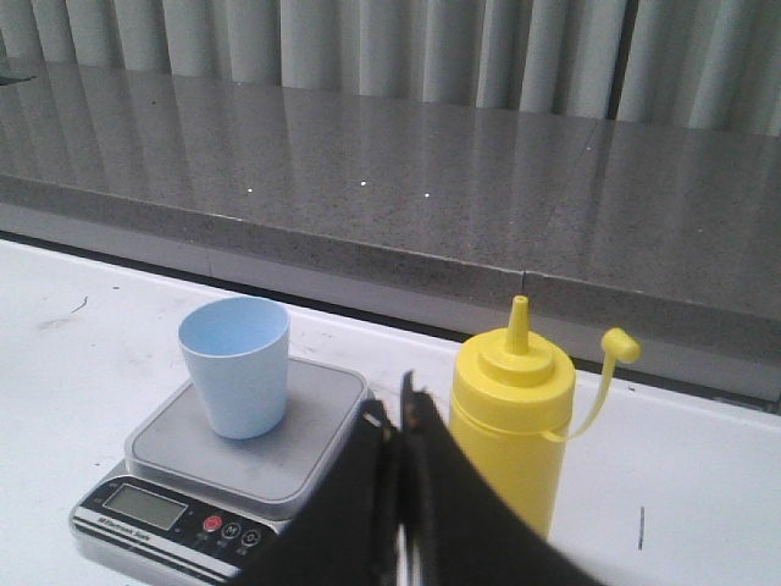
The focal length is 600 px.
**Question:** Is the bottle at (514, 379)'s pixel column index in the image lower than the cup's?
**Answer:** no

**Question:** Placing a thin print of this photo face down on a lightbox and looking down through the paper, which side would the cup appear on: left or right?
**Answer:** right

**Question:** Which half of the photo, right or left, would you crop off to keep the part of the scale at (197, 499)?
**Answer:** right

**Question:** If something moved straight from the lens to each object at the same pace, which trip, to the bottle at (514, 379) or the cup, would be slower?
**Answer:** the cup

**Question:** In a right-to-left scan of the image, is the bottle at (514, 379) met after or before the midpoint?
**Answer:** before

